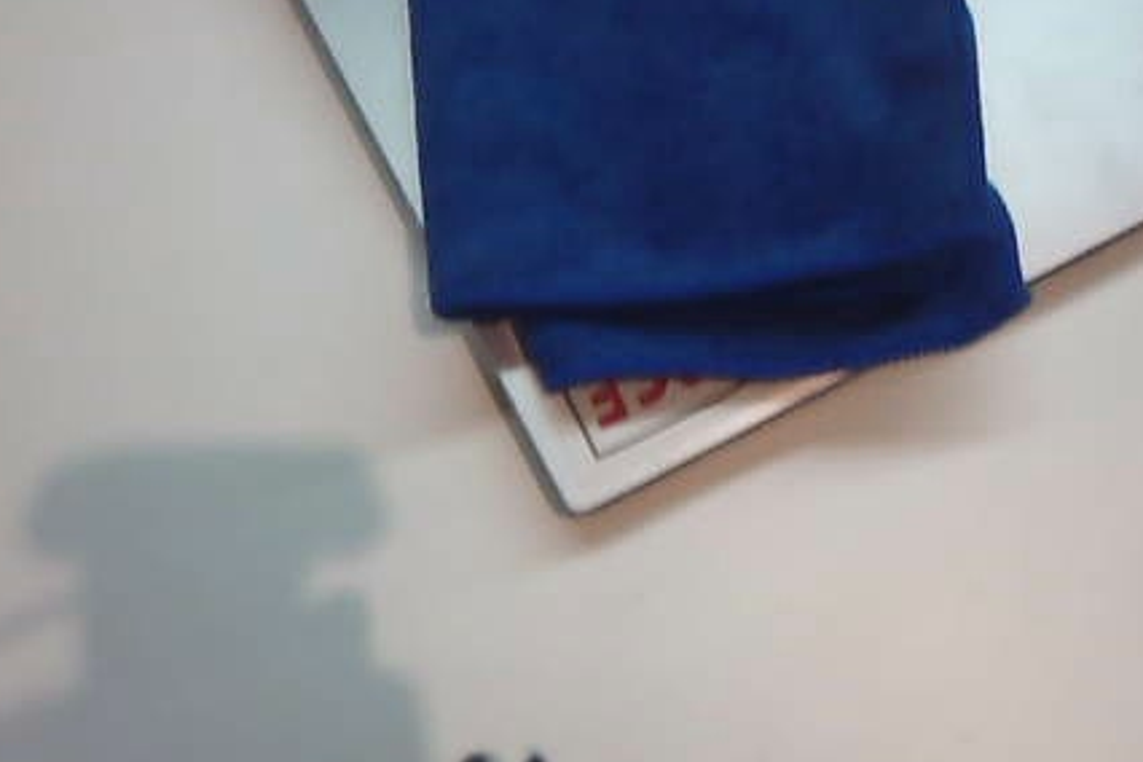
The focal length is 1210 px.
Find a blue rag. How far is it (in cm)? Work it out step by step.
Position in the image: (693, 57)
Endpoints: (416, 128), (975, 82)
Size in the image = √((975 − 416)² + (128 − 82)²) = 561 px
Actual size ≈ 14.3 cm
Depth = focal length × actual size / size in the image = 1210 × 14.3 / 561 = 30.8 cm
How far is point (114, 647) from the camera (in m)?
0.334
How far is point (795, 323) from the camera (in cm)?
32.0
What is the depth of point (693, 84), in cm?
32.2
